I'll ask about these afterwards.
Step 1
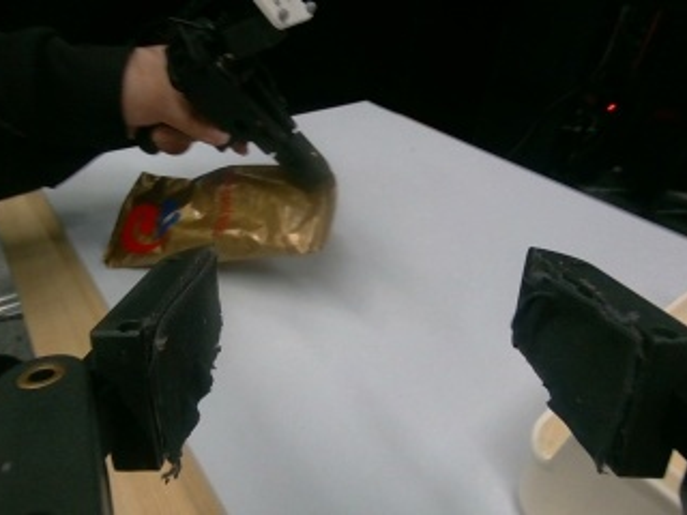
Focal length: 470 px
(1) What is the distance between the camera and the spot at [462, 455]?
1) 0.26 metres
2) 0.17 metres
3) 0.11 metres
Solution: 1
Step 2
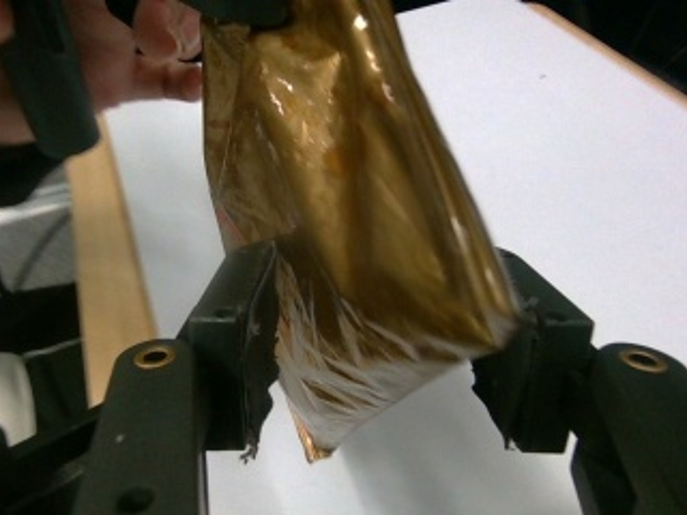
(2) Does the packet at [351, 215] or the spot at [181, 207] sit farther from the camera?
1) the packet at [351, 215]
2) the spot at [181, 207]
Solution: 2
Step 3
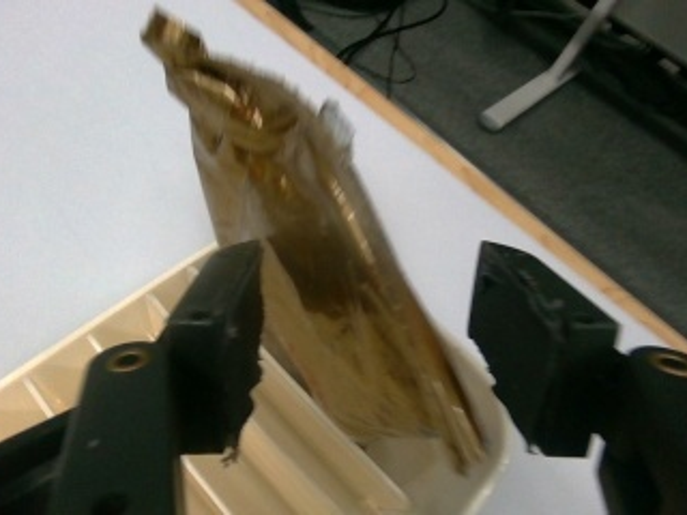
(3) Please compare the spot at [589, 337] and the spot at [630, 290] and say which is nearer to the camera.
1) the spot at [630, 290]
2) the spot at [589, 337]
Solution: 2
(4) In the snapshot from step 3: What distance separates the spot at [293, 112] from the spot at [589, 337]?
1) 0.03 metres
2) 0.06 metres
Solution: 2
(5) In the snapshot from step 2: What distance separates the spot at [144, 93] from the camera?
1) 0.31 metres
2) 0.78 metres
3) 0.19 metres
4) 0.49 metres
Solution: 3
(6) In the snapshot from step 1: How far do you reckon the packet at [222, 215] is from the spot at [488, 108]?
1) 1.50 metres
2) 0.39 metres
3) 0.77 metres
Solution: 1
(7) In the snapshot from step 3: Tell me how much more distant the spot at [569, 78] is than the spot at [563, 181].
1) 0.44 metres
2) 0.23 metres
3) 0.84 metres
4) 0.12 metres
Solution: 2
